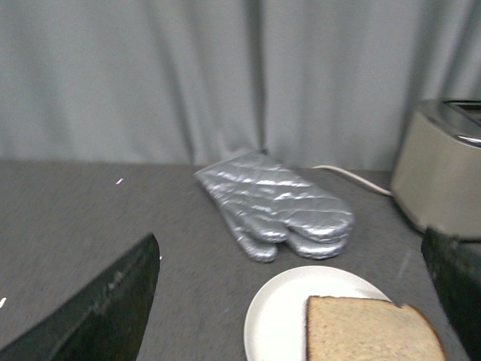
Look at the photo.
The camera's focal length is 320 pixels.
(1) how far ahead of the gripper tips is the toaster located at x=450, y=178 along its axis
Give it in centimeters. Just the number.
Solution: 29.8
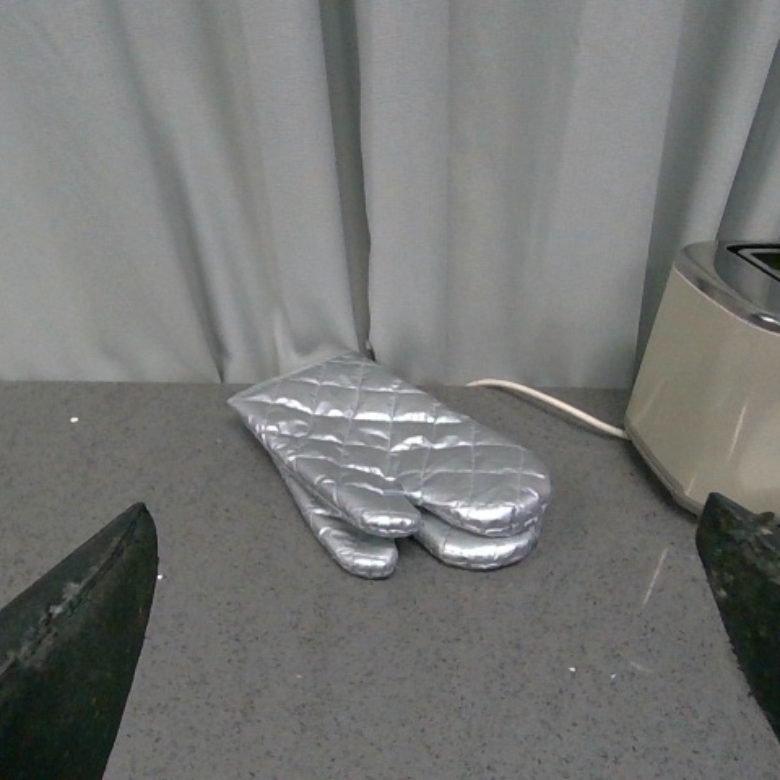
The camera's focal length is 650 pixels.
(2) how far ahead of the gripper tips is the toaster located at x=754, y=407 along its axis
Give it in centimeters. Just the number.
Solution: 30.0
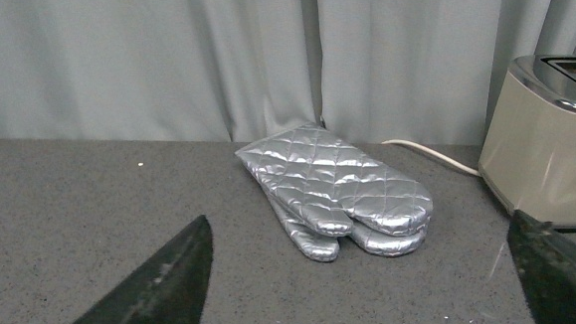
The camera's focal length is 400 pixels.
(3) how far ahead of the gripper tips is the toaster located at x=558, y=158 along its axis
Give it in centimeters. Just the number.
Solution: 29.9
